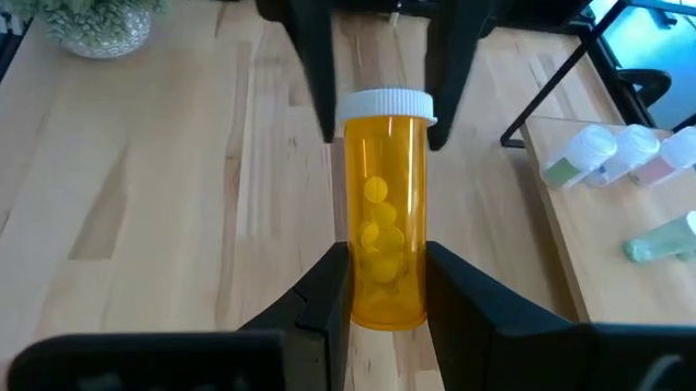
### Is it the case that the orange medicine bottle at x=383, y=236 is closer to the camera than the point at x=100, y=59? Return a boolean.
True

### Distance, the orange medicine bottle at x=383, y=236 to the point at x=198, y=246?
25.0 centimetres

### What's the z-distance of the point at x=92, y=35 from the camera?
32.2 centimetres

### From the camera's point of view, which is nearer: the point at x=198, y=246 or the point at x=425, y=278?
The point at x=425, y=278

